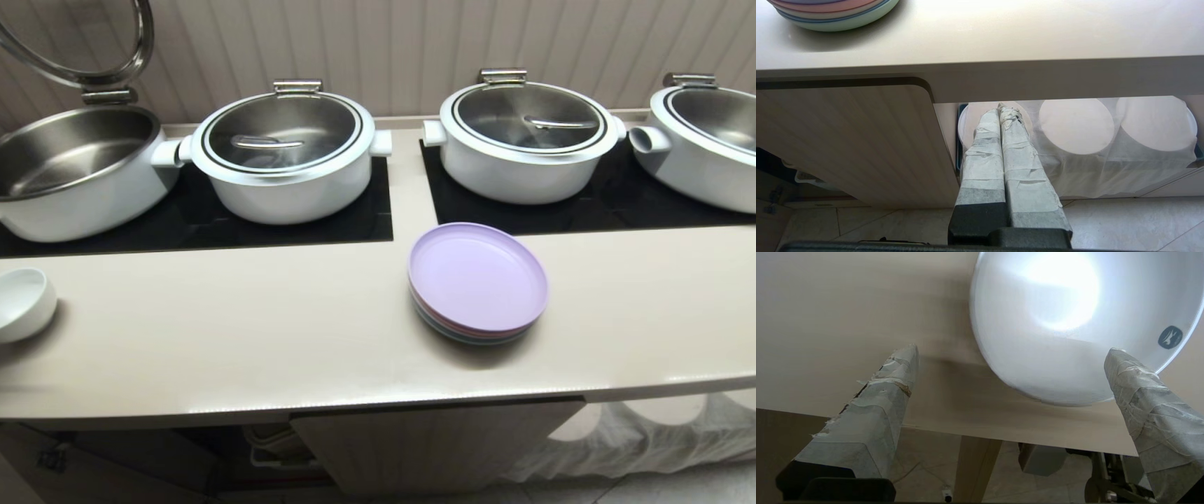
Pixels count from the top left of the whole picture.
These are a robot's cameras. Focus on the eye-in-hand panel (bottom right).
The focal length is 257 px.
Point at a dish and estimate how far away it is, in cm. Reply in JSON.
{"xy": [1085, 304], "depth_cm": 17.6}
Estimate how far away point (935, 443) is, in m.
1.355
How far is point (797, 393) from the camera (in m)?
0.208
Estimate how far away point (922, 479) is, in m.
1.449
